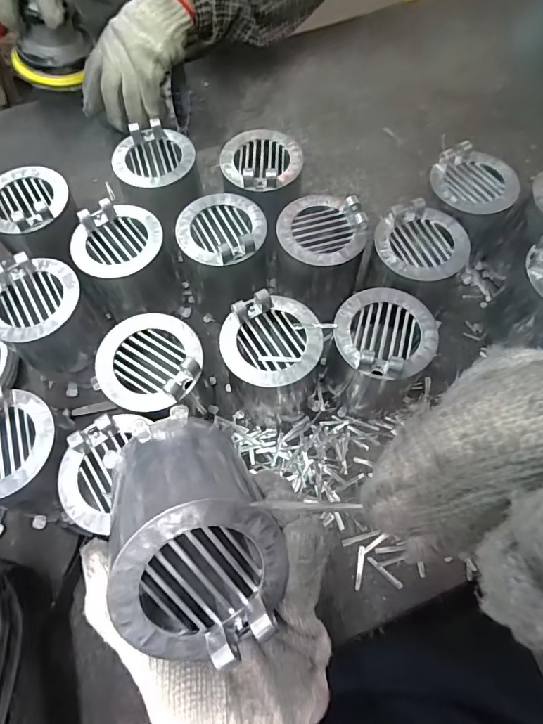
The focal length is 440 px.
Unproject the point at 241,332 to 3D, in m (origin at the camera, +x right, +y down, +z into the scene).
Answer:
(-0.026, -0.026, 0.385)

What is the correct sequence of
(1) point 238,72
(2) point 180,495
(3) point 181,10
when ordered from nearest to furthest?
(2) point 180,495
(3) point 181,10
(1) point 238,72

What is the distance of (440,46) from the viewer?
2.381 feet

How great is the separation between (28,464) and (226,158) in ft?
1.154

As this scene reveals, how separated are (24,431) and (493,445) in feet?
1.167

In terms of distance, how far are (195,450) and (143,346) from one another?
0.132 m

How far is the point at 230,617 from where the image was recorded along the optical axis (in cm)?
22.6

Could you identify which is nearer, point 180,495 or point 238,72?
point 180,495

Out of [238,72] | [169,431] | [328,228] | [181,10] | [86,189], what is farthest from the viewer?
[238,72]

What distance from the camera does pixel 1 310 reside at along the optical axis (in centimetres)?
39.7

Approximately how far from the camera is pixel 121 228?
0.437 meters

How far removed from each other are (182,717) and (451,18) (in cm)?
96.9

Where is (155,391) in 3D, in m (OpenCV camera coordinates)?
(-0.095, 0.025, 0.364)

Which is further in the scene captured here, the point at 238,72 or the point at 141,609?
the point at 238,72

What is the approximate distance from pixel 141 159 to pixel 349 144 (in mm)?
311

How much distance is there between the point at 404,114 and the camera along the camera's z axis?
0.654 metres

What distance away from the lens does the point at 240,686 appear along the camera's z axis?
0.765 feet

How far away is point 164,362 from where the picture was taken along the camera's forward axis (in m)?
0.373

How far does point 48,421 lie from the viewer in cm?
34.7

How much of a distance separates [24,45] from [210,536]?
2.207 feet

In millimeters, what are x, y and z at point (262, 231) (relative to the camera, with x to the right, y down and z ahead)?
(-9, -128, 434)

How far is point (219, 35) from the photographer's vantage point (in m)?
0.571

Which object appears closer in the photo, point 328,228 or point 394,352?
point 394,352
